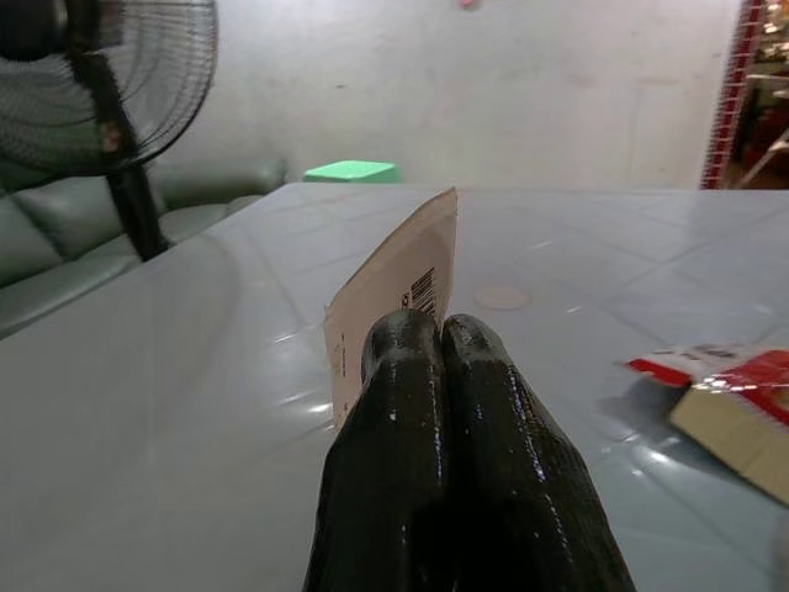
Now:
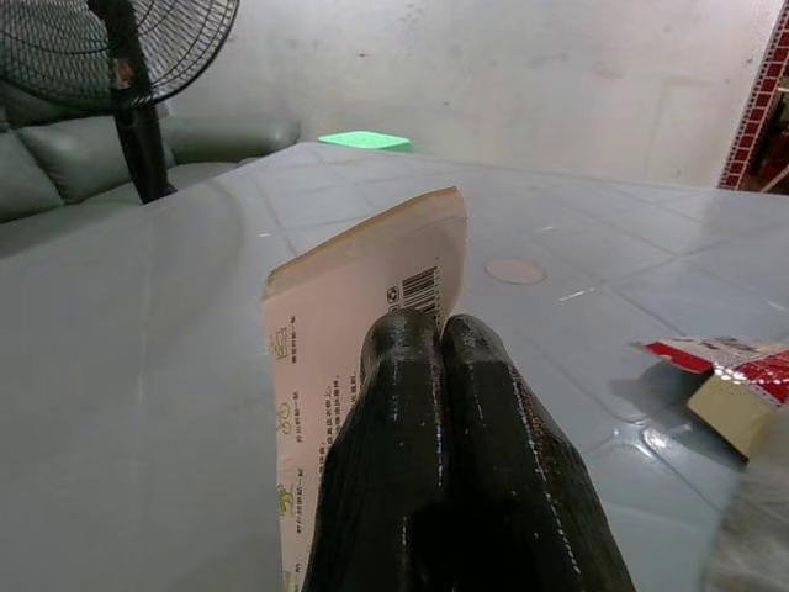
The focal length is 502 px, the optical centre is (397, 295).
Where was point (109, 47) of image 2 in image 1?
[96, 115]
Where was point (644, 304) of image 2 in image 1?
[627, 317]
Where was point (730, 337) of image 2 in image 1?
[710, 344]
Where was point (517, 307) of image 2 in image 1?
[506, 334]
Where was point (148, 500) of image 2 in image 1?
[171, 564]
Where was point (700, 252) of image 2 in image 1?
[680, 258]
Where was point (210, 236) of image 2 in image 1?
[207, 291]
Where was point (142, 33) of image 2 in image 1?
[126, 98]
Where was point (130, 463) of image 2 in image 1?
[151, 529]
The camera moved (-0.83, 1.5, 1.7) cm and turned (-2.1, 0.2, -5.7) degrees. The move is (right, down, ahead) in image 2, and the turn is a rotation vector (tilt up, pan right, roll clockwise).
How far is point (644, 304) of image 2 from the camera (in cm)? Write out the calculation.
Same point in image 1: (627, 317)
Lens distortion: small
With the camera's turn undone = (627, 317) rotated by (2.1, -0.2, 5.7) degrees = (622, 321)
Shift in x = 622 - 644 = -22 px
Pixels from centre = 622 - 397 = 225 px
Depth = (focal length * move right - pixels from centre * move ahead) / shift = (502 * (-0.83) - 225 * 1.7) / (-22) = (-416.66 - 382.5) / (-22) = -799.16 / (-22) = 36.3 cm
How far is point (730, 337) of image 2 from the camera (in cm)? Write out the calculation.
Same point in image 1: (710, 344)
Lens distortion: small
With the camera's turn undone = (710, 344) rotated by (2.1, -0.2, 5.7) degrees = (701, 356)
Shift in x = 701 - 730 = -29 px
Pixels from centre = 701 - 397 = 304 px
Depth = (focal length * move right - pixels from centre * move ahead) / shift = (502 * (-0.83) - 304 * 1.7) / (-29) = (-416.66 - 516.8) / (-29) = -933.46 / (-29) = 32.2 cm
